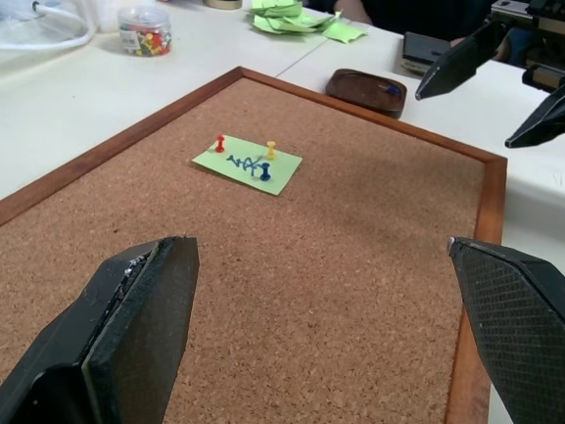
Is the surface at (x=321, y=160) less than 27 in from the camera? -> yes
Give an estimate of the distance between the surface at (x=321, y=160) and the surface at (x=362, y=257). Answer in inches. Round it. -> 4 in
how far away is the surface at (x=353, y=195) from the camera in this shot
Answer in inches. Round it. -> 11 in
